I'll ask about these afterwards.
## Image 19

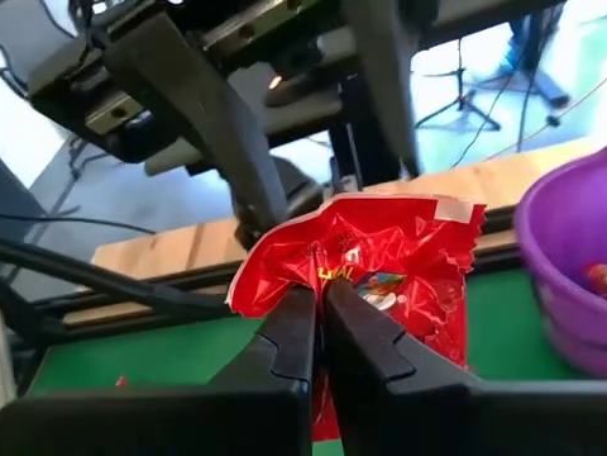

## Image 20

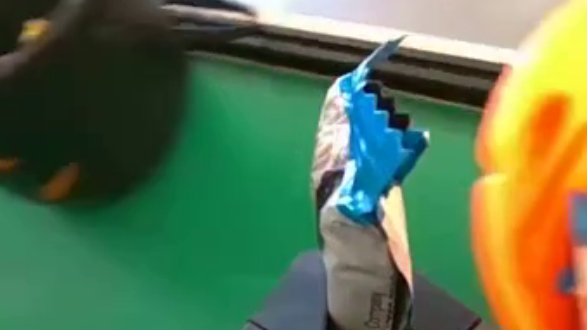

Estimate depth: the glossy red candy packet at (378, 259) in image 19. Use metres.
0.12 meters.
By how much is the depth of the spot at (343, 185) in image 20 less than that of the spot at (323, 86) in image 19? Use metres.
0.63 meters.
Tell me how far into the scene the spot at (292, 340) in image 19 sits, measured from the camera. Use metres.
0.07 meters.
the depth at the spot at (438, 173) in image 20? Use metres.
0.31 meters.
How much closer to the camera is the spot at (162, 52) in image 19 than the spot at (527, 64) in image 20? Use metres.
0.04 meters.
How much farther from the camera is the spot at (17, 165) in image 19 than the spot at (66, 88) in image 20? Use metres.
2.32 meters.
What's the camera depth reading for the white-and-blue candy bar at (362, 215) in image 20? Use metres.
0.07 meters.
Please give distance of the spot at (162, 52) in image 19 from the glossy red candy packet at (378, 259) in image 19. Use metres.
0.09 meters.
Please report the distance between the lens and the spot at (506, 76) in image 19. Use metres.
2.20 meters.
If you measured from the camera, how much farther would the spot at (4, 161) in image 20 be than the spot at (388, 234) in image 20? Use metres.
0.22 meters.
